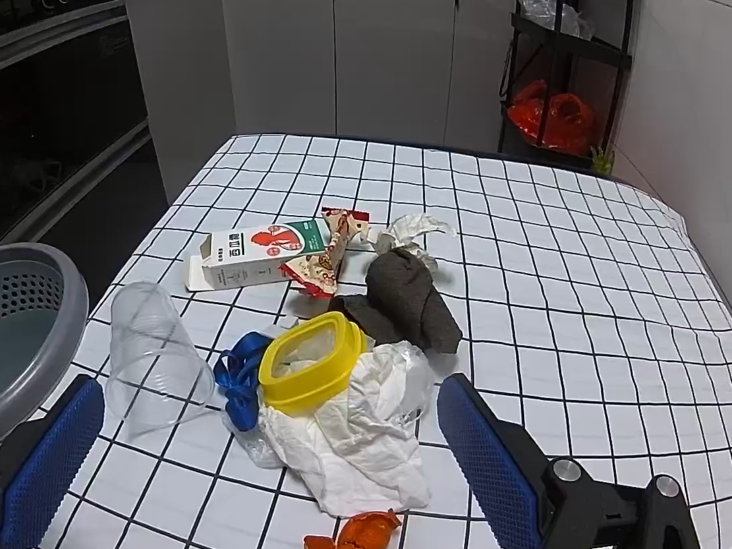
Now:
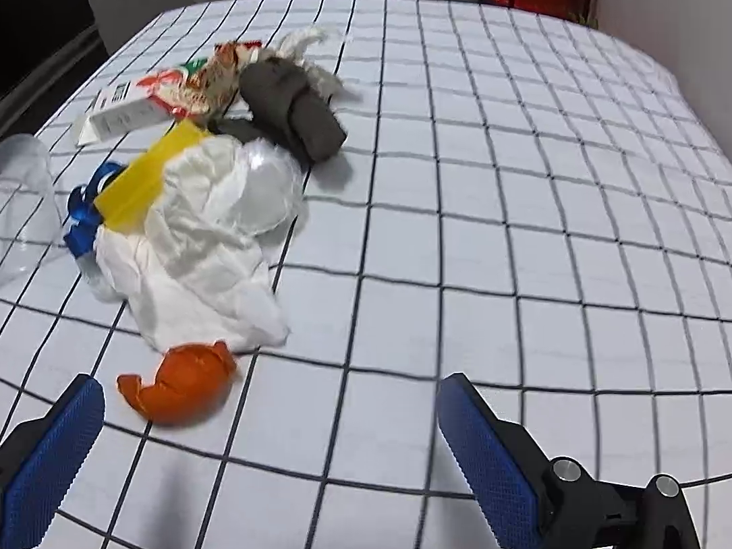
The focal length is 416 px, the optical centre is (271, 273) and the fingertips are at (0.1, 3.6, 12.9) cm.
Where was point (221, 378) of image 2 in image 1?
[388, 534]
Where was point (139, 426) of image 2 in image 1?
out of view
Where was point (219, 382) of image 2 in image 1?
[386, 537]
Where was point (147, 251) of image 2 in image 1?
[315, 433]
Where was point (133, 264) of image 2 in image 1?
[311, 447]
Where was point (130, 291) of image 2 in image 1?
[309, 469]
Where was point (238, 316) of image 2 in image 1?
[400, 490]
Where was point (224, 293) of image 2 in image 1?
[386, 472]
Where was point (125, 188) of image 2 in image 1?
[305, 384]
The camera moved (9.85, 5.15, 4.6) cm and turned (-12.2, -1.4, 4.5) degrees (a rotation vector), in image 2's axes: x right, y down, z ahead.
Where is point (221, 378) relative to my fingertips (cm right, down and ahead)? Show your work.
Match in image 1: (388, 534)
Lens distortion: too large to triangulate
Depth by eye ≈ 16.2 cm
Right of the camera = (x - centre x) * depth / focal length = (221 - 271) * 16.2 / 416 = -1.9 cm
Down from the camera = (y - centre y) * depth / focal length = (378 - 273) * 16.2 / 416 = 4.1 cm
From the fingertips = (right, down, depth) - fingertips = (-1.9, 4.1, 16.2) - (0.1, 3.6, 12.9) = (-2.0, 0.5, 3.3) cm
Would the fingertips close on that exact spot? no
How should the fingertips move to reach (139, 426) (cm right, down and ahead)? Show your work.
Match in image 1: out of view, so can't triangulate
Depth by eye ≈ 16.5 cm
Right of the camera ≈ -5.7 cm
Down from the camera ≈ 6.6 cm
From the fingertips = (right, down, depth) - fingertips = (-5.7, 6.6, 16.5) - (0.1, 3.6, 12.9) = (-5.8, 3.0, 3.6) cm
Would the fingertips close on that exact spot? no
